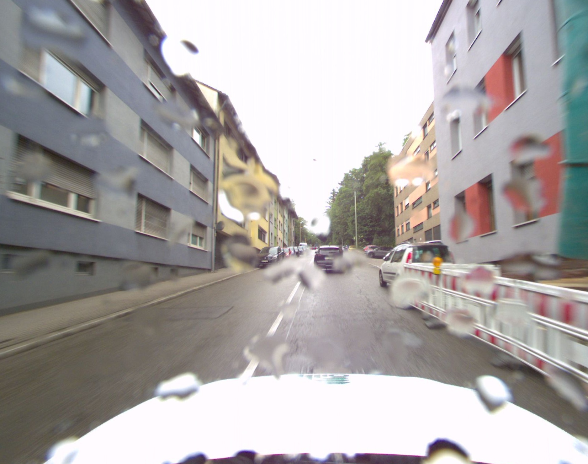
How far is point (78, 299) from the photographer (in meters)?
9.71

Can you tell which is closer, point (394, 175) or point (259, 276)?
point (259, 276)

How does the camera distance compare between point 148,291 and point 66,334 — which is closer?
point 66,334

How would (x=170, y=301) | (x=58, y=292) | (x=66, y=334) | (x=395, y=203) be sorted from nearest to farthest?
1. (x=66, y=334)
2. (x=58, y=292)
3. (x=170, y=301)
4. (x=395, y=203)

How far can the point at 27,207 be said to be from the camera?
27.1ft

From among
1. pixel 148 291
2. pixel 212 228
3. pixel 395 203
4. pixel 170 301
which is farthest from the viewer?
pixel 395 203

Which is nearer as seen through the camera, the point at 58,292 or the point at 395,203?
the point at 58,292

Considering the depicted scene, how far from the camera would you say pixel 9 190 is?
775cm

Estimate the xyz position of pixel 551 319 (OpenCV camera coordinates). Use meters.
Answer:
(2.74, 0.91, 3.44)

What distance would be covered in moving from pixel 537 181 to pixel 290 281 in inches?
389

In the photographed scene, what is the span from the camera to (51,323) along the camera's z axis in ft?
23.2

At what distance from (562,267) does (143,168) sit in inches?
534

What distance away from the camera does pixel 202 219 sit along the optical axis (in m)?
19.9

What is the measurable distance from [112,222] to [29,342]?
20.1ft

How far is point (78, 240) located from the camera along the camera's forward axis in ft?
32.4

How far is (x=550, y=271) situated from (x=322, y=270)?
47.2ft

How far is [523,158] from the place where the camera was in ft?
29.3

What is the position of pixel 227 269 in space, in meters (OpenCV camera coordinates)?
(-4.52, 2.60, 24.32)

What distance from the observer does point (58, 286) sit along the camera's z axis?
9192 mm

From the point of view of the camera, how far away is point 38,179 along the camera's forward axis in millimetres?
8799

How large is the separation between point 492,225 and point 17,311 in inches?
515

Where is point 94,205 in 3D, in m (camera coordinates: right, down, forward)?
(-5.92, -0.76, 10.82)

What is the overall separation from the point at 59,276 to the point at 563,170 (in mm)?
11178
